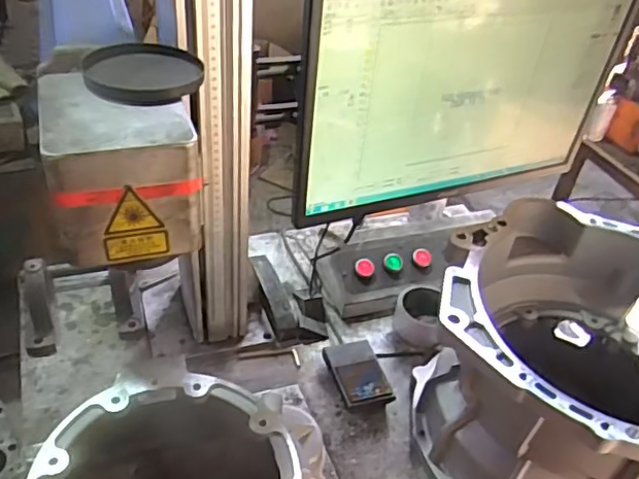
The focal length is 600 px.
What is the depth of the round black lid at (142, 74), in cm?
45.3
